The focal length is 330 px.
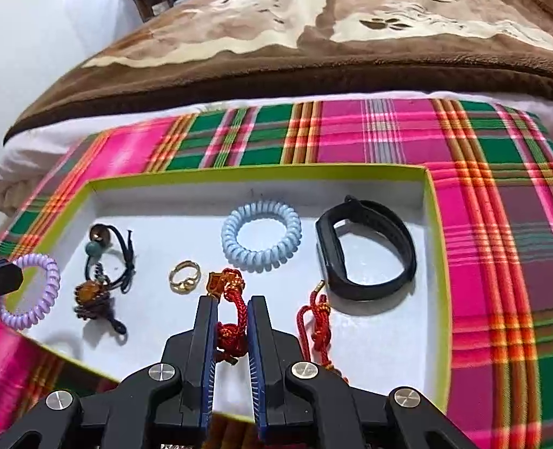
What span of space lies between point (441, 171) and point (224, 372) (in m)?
0.20

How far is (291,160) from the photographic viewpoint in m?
0.27

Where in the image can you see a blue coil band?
[261, 243]

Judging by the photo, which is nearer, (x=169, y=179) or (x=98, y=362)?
(x=98, y=362)

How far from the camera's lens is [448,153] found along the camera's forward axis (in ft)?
0.77

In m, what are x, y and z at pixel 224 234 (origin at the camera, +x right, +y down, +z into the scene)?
(-0.034, 0.006, 0.216)

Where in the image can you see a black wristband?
[366,257]

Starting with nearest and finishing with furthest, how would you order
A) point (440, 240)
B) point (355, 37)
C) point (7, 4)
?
1. point (440, 240)
2. point (355, 37)
3. point (7, 4)

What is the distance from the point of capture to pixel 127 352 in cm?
17.6

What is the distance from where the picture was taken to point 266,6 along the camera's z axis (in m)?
0.95

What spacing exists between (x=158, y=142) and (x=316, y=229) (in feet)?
0.76

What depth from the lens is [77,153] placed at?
38.3 cm

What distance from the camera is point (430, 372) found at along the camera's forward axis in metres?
0.13

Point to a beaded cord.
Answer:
(103, 270)

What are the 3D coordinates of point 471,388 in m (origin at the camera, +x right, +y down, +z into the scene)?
(0.098, 0.078, 0.128)

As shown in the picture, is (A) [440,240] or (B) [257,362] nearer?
(B) [257,362]

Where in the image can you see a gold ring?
[184, 276]

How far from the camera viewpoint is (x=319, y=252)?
0.20 metres

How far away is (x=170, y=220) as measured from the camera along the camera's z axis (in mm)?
248

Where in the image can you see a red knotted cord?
(233, 320)

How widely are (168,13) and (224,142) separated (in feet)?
4.01

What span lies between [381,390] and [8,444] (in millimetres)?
148
